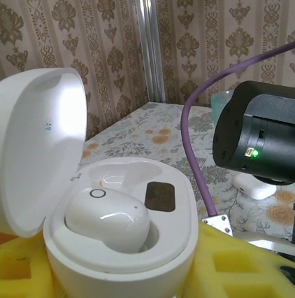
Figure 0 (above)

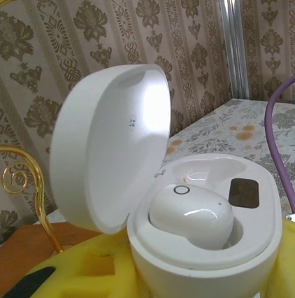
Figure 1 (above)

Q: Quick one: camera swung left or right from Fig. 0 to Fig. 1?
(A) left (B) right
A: (A) left
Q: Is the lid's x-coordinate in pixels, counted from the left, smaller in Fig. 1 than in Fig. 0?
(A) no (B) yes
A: (A) no
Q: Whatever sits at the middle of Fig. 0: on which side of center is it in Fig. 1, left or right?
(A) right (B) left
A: (A) right
